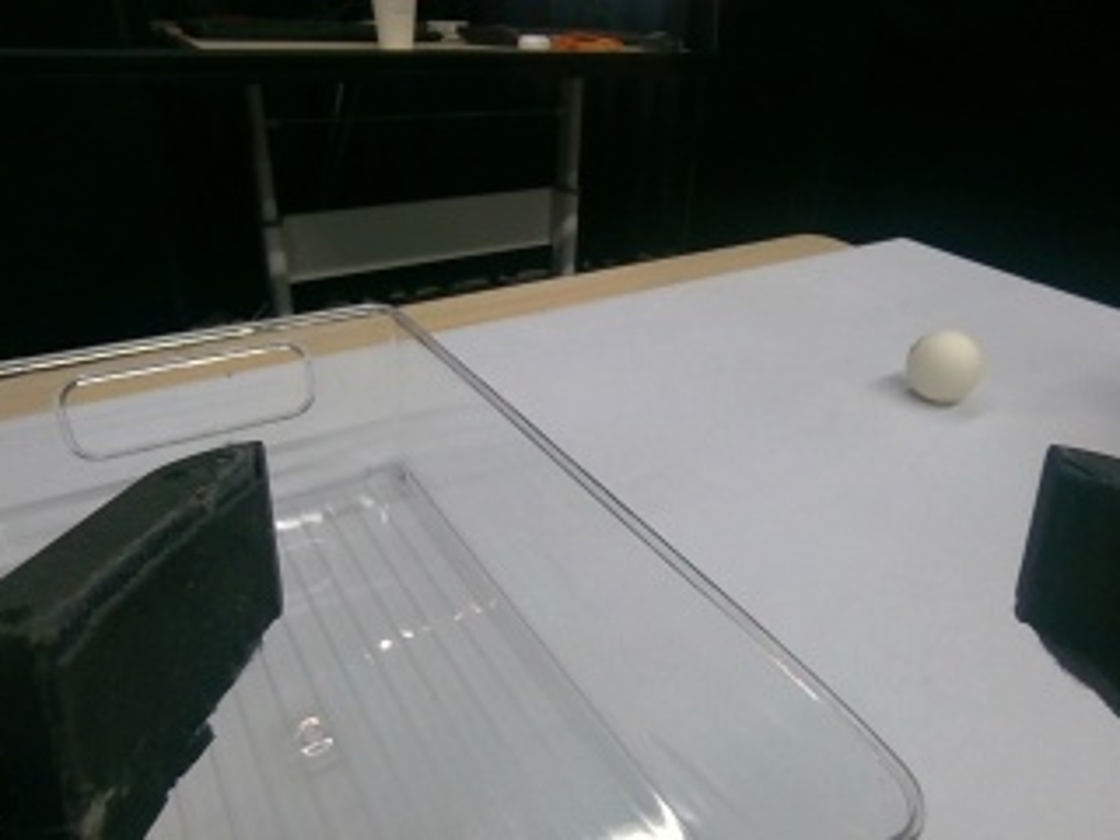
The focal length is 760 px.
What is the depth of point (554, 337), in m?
0.476
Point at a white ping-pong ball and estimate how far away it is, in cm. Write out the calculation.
Location: (943, 358)
Edge pixels: (945, 330), (945, 404)
Apparent span = 404 − 330 = 74 px
Real span ≈ 4.1 cm
Distance from the camera = focal length × real span ÷ apparent span = 760 × 4.1 ÷ 74 = 42.1 cm
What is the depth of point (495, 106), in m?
1.954
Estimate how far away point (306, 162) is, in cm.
176.7
